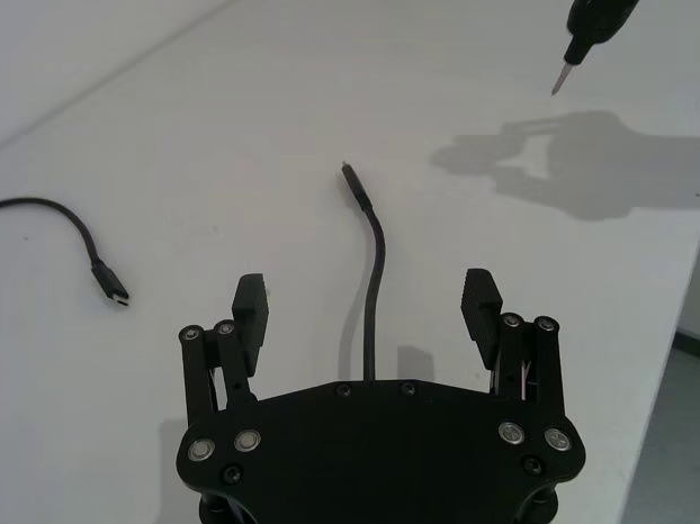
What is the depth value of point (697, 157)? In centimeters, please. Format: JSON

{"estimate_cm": 28.6}

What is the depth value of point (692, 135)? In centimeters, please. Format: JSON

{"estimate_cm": 29.8}

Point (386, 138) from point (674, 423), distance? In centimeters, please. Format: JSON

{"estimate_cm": 89.8}

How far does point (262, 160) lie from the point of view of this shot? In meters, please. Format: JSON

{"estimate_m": 0.350}

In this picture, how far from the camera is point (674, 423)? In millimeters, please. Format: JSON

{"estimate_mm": 859}

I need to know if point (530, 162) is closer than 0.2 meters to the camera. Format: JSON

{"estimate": false}

